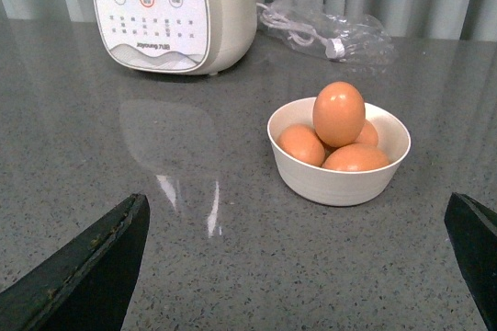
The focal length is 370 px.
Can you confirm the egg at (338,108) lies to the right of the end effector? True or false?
true
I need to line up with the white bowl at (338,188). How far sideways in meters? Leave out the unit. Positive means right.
0.050
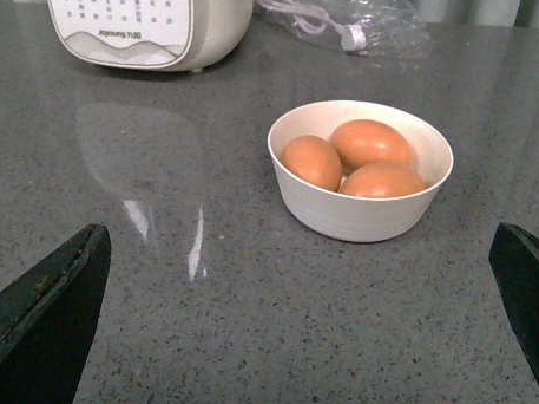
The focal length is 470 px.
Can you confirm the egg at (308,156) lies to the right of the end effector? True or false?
true
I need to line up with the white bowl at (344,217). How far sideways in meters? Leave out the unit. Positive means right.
0.045
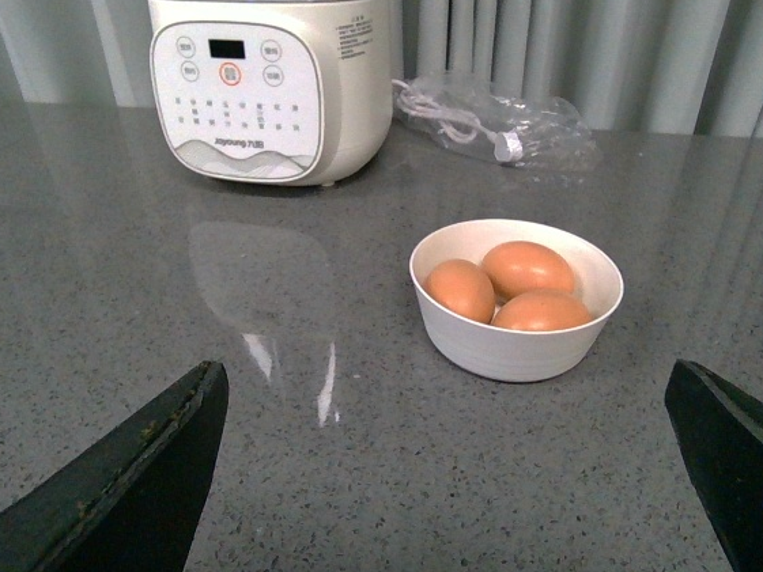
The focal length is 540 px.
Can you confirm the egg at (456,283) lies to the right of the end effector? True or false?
true
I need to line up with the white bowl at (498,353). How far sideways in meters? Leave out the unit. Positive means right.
0.045
